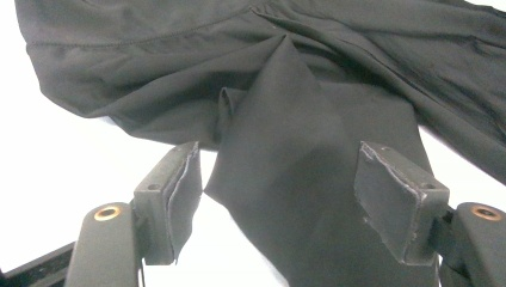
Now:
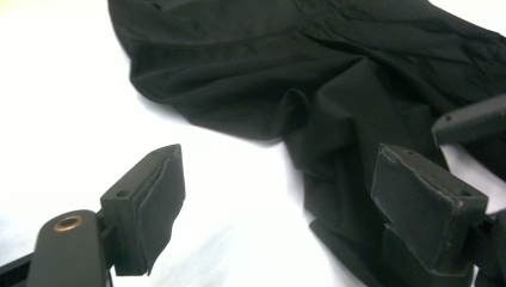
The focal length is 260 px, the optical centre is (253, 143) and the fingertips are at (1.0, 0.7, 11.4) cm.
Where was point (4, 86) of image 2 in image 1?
out of view
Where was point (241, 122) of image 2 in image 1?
[185, 129]
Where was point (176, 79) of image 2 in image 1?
[105, 85]
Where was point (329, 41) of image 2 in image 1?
[288, 23]
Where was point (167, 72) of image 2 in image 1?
[93, 77]
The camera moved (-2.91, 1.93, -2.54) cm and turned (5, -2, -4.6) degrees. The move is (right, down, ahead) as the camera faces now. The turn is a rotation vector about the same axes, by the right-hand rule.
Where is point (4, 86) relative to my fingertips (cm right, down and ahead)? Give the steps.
Match in image 1: out of view, so can't triangulate
Estimated depth ≈ 18.1 cm
Right of the camera ≈ -17.5 cm
Down from the camera ≈ -4.0 cm
From the fingertips = (right, down, depth) - fingertips = (-17.5, -4.0, 18.1) - (1.0, 0.7, 11.4) = (-18.5, -4.7, 6.7) cm
If I closed now, would that point be between the fingertips? no
